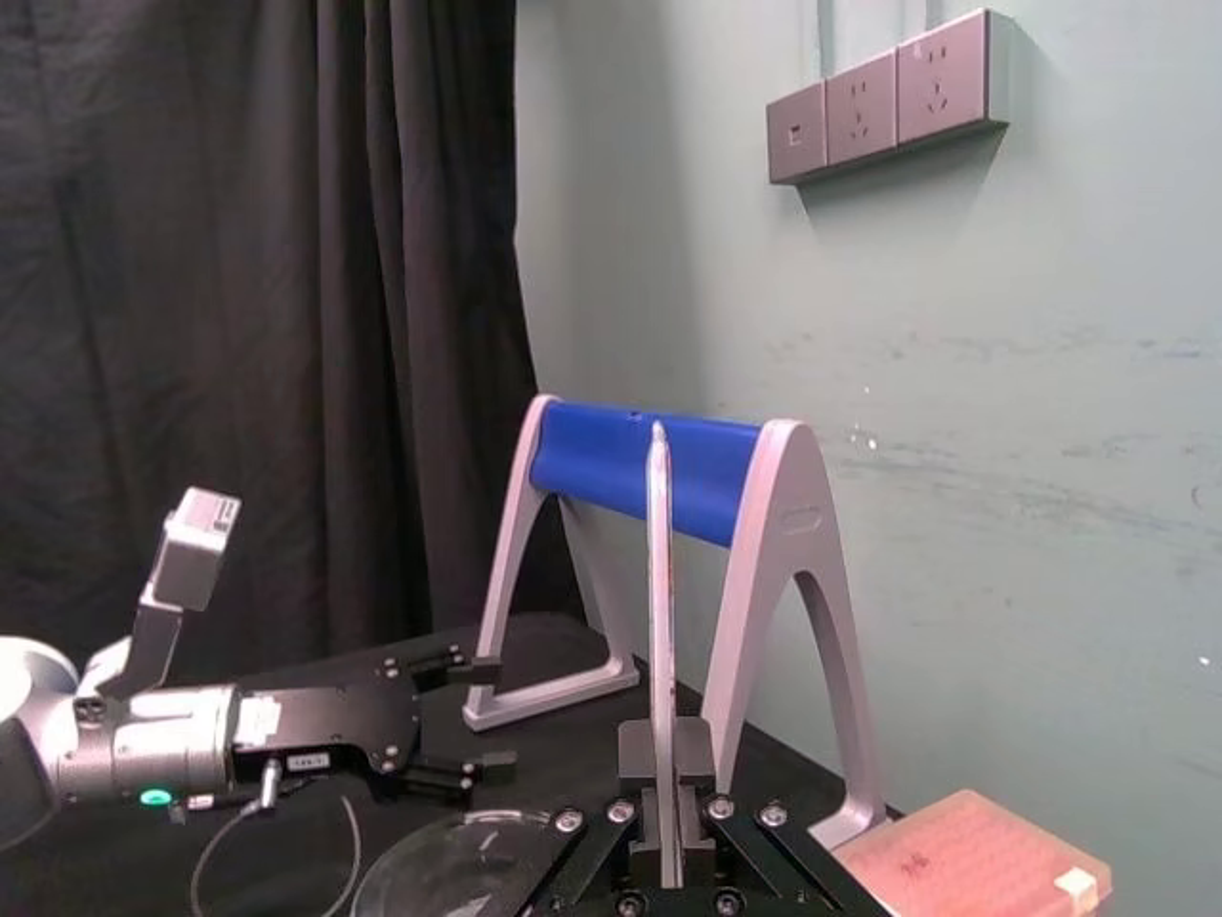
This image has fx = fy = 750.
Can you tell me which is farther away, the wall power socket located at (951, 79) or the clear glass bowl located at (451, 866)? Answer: The wall power socket, by depth.
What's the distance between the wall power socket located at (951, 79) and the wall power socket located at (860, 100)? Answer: approx 10.1 cm
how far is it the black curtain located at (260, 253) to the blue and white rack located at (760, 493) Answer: Looks like 102.1 cm.
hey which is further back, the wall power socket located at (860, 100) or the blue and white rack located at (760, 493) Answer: The wall power socket, I'd say.
